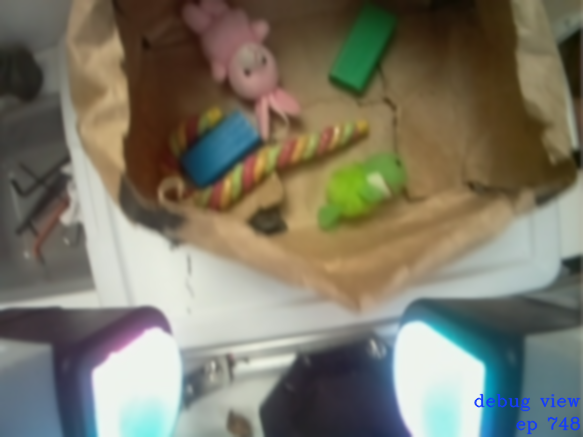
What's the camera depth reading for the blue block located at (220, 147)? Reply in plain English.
I'd say 22.4 centimeters.
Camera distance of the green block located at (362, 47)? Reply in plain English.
22.0 centimeters.
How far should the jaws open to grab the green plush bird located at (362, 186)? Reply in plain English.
It's about 3.6 centimeters across.
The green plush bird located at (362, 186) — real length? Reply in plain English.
About 6.1 centimeters.
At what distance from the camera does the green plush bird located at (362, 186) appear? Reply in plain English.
That's 20.8 centimeters.
